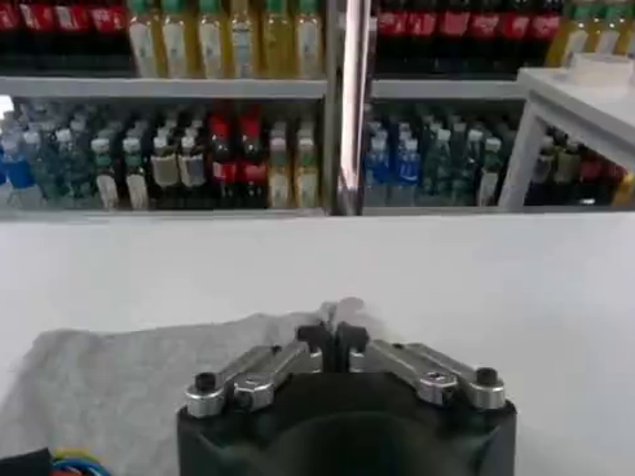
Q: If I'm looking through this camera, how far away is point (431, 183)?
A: 109.1cm
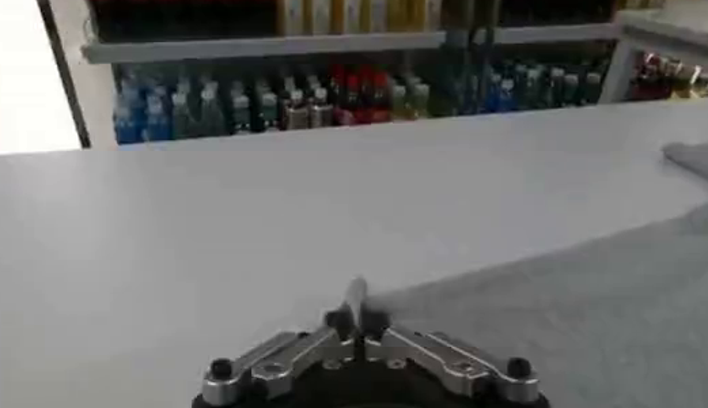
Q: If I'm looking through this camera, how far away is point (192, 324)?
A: 21.6cm
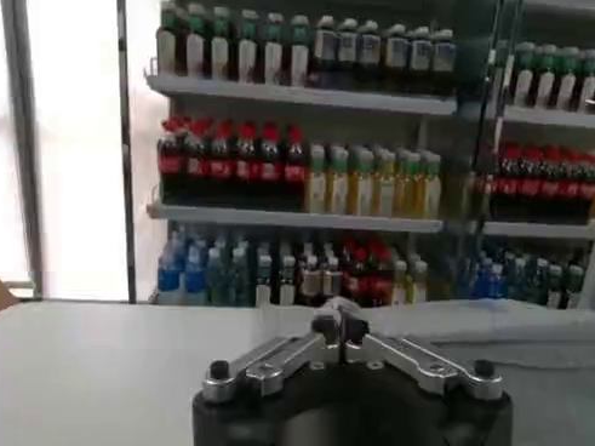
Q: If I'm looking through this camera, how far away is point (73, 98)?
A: 171.7cm
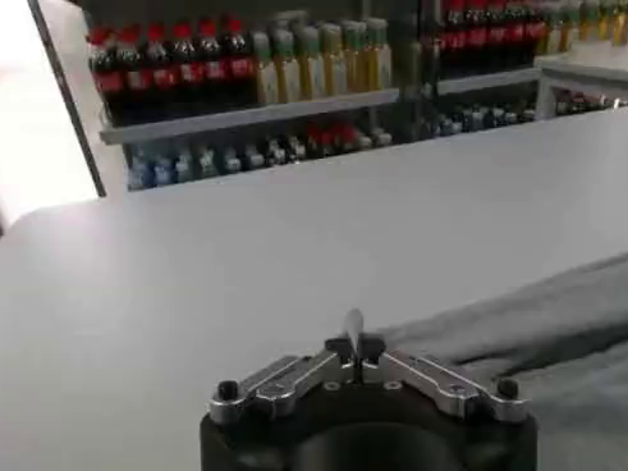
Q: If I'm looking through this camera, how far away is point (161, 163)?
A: 137.9cm
